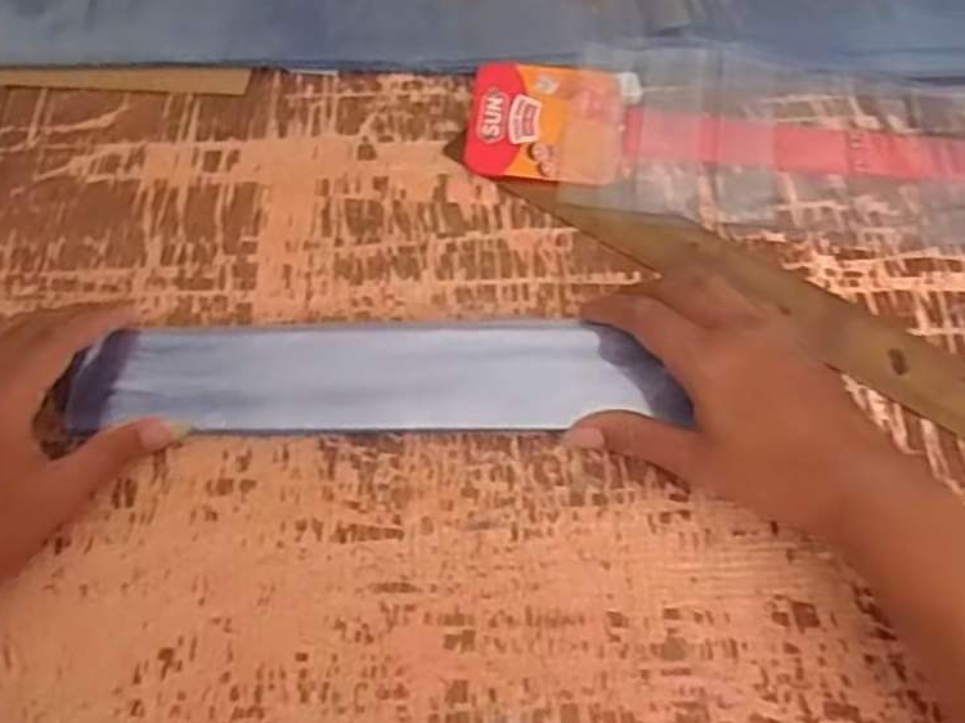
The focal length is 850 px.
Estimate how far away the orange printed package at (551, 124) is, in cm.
58.5
